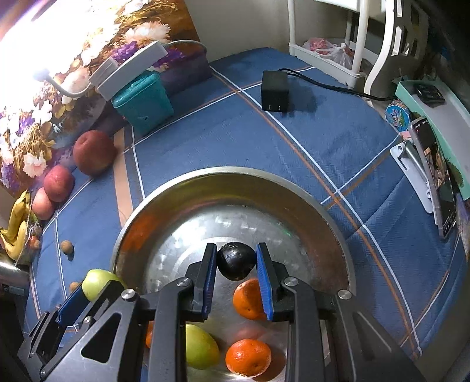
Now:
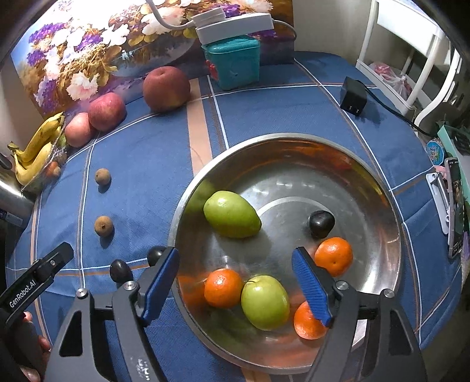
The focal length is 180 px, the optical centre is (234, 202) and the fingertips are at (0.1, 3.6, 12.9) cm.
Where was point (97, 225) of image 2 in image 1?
[71, 291]
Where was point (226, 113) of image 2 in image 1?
[144, 163]
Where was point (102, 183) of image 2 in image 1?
[68, 253]
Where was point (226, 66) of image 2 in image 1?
[132, 114]
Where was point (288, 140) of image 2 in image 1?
[186, 182]
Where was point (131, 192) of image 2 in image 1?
[89, 259]
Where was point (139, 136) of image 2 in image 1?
[84, 204]
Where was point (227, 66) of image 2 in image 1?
[134, 114]
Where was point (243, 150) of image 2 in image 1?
[147, 208]
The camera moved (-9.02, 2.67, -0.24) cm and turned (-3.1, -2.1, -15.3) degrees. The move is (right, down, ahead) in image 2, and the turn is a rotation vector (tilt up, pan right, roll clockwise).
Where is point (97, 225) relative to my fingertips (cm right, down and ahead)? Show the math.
In image 1: (71, 291)
Lens distortion: too large to triangulate
Estimated depth ≈ 17.4 cm
Right of the camera ≈ -16.9 cm
Down from the camera ≈ 2.9 cm
From the fingertips = (right, down, depth) - fingertips = (-16.9, 2.9, 17.4) - (0.1, 3.6, 12.9) = (-17.0, -0.7, 4.5) cm
If I closed now, would that point be between the fingertips? no
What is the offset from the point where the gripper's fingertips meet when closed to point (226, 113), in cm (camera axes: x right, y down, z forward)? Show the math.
In image 1: (144, 163)
Lens distortion: too large to triangulate
Estimated depth ≈ 23.8 cm
Right of the camera ≈ -1.1 cm
Down from the camera ≈ -12.8 cm
From the fingertips = (right, down, depth) - fingertips = (-1.1, -12.8, 23.8) - (0.1, 3.6, 12.9) = (-1.2, -16.4, 10.9) cm
If I closed now, would that point be between the fingertips? no
